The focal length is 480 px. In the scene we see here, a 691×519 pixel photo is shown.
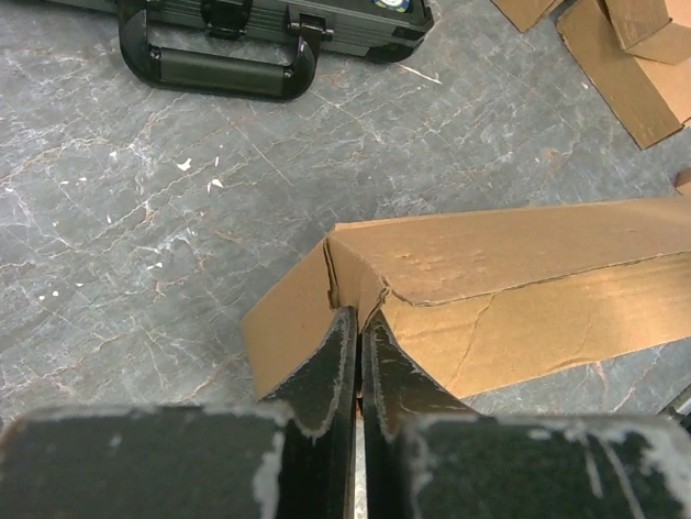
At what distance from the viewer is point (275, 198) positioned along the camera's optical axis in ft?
1.179

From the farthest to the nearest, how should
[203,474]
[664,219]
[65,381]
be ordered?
[65,381] > [664,219] > [203,474]

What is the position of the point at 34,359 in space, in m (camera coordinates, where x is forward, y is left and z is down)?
(0.280, 0.179, 0.057)

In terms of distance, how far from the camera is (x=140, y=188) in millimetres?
328

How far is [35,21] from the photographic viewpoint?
1.111ft

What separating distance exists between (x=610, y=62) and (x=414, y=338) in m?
0.505

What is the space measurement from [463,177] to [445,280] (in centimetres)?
31.9

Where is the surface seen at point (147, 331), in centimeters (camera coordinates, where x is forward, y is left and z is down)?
(30.3, 12.4, 4.5)

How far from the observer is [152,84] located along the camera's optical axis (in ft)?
1.160

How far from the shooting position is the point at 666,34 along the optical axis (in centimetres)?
45.4

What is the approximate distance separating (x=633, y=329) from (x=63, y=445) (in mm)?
220

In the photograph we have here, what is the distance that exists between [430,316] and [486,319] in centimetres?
2.5

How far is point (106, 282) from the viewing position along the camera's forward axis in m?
0.304

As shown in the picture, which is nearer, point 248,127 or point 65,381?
point 65,381

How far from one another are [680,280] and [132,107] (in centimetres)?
35.5

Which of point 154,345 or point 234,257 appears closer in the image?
point 154,345

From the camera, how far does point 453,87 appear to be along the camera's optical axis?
45.7 centimetres

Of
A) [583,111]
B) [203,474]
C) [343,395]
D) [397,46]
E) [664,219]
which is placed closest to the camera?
[203,474]

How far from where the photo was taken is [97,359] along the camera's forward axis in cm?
29.0

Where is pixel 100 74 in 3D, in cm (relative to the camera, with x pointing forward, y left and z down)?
(34.3, 17.4, -13.1)

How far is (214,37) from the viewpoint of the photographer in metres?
0.382

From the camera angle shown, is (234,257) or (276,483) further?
(234,257)

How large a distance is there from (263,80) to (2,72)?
0.169 metres
